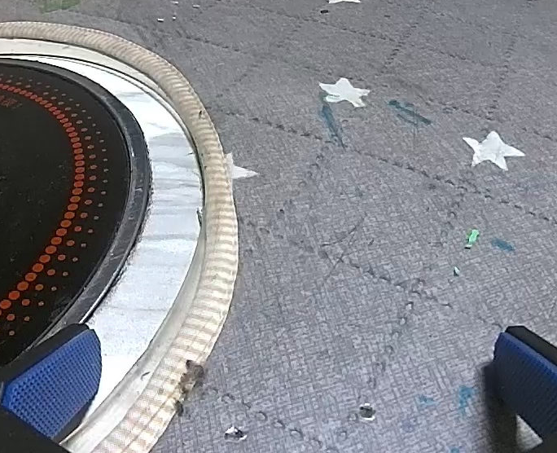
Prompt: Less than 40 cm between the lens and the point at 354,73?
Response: yes

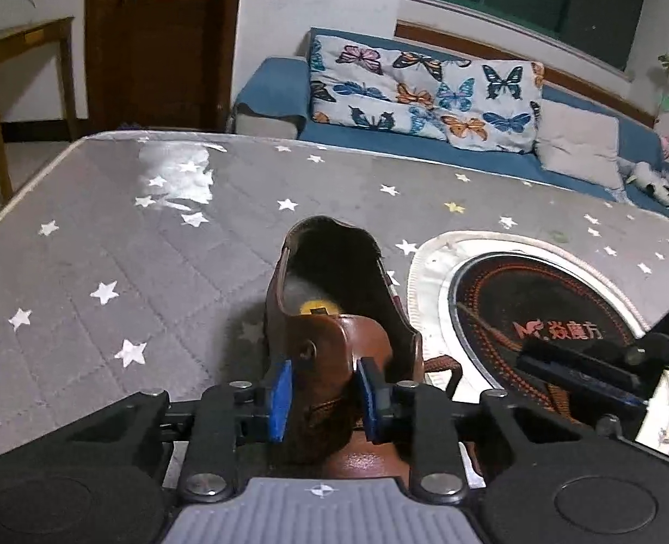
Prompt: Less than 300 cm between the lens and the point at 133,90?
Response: yes

